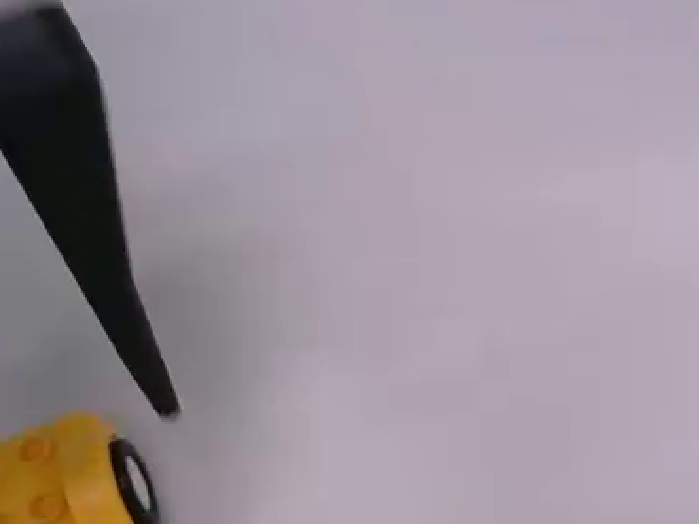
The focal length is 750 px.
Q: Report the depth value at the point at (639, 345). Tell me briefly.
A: The point at (639, 345) is at a depth of 237 millimetres.
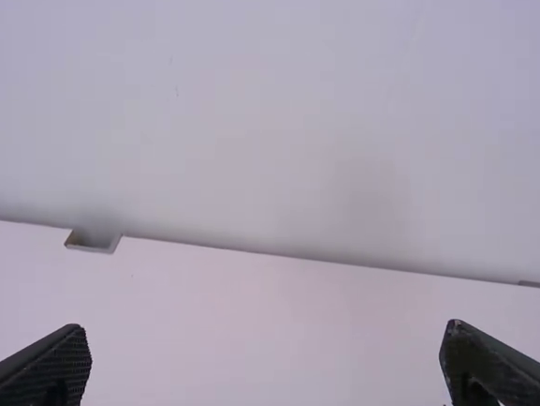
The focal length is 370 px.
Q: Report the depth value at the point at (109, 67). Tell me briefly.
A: The point at (109, 67) is at a depth of 347 millimetres.
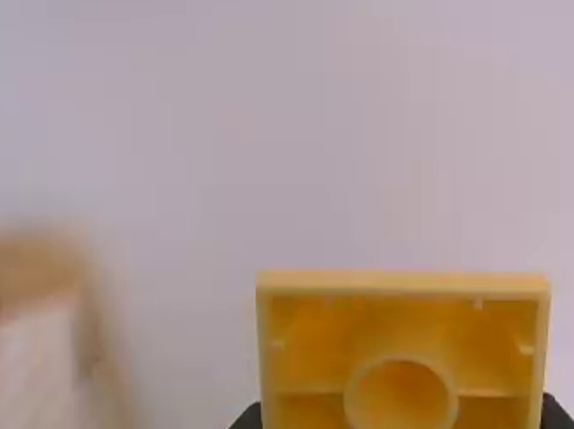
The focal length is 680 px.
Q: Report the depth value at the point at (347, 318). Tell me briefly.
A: The point at (347, 318) is at a depth of 81 millimetres.
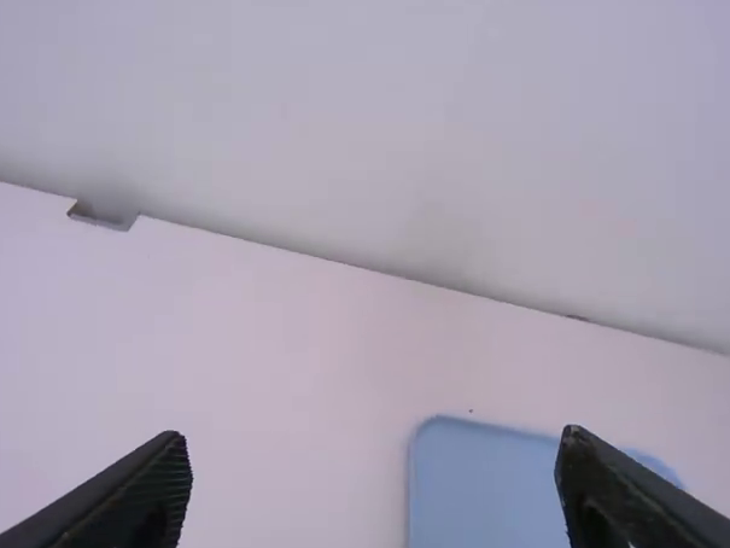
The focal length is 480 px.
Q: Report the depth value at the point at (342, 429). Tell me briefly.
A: The point at (342, 429) is at a depth of 403 millimetres.
